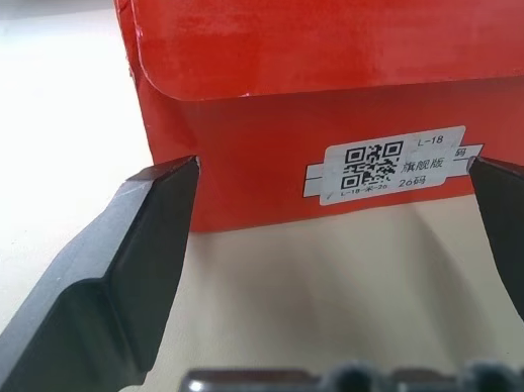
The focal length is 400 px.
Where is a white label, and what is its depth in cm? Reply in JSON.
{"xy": [405, 162], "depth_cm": 12.4}
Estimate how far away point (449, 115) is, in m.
0.113
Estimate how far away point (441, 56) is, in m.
0.094
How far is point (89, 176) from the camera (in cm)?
14.6
